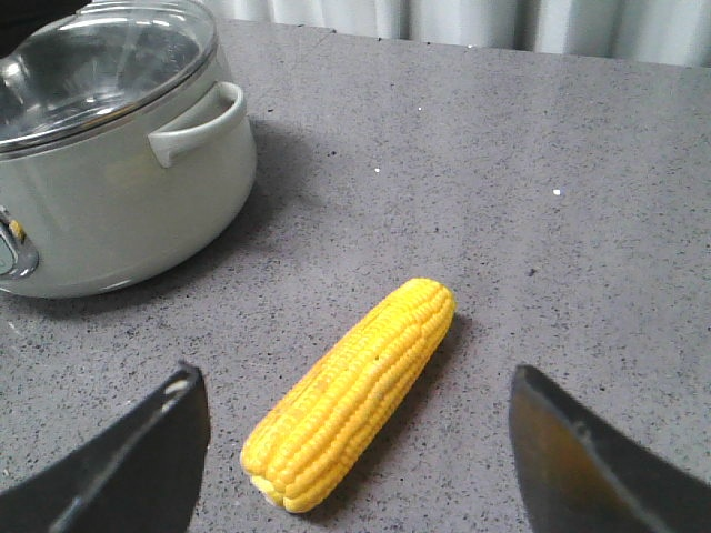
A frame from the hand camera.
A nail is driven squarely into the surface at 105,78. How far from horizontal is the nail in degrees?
About 22 deg

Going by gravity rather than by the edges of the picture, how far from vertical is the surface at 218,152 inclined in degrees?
About 6 deg

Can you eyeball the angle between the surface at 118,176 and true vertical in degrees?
About 2 deg

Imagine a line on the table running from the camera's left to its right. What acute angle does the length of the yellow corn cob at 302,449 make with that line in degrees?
About 52 deg

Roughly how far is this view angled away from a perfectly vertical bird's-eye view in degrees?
About 44 deg

